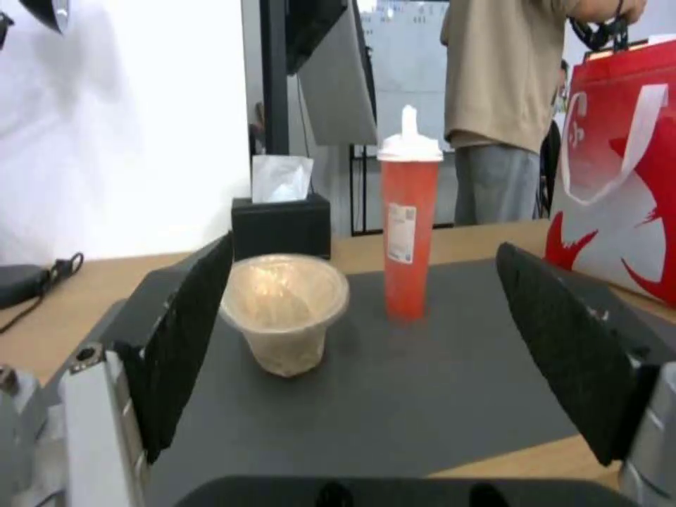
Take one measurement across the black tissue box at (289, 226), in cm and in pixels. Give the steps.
True span ~ 19.5 cm
Edge pixels: (232, 227), (330, 226)
Span in pixels = sqrt((330 - 232)**2 + (227 - 226)**2) = 98 px
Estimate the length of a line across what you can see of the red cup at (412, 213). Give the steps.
True span ~ 6.6 cm
Edge pixels: (383, 210), (433, 216)
Span in pixels = sqrt((433 - 383)**2 + (216 - 210)**2) = 50 px
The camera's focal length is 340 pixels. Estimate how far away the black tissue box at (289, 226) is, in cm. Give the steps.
Distance = focal length * true span / span in pixels = 340 * 19.5 / 98 = 67.7 cm
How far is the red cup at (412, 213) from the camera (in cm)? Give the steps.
Distance = focal length * true span / span in pixels = 340 * 6.6 / 50 = 44.9 cm
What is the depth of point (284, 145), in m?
0.948
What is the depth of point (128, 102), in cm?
72.3
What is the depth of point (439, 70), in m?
2.932
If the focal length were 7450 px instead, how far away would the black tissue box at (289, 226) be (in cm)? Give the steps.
Distance = focal length * true span / span in pixels = 7450 * 19.5 / 98 = 1482.4 cm
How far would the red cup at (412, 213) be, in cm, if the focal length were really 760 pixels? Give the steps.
Distance = focal length * true span / span in pixels = 760 * 6.6 / 50 = 100.3 cm
